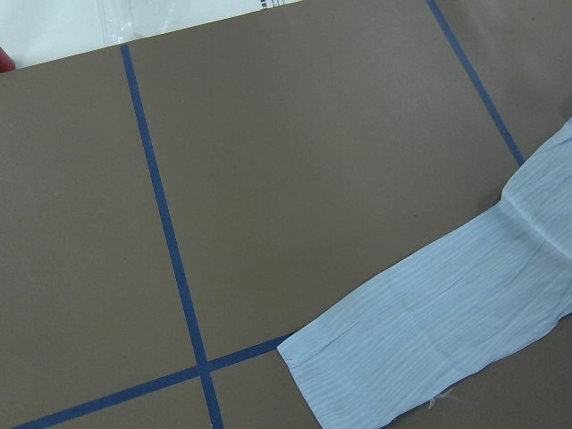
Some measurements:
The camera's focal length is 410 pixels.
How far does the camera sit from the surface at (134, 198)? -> 45.3 centimeters.
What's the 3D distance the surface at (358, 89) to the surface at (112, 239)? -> 33.2 centimeters.
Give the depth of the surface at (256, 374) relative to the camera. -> 39.8 centimeters.
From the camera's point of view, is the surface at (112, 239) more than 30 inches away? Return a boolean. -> False
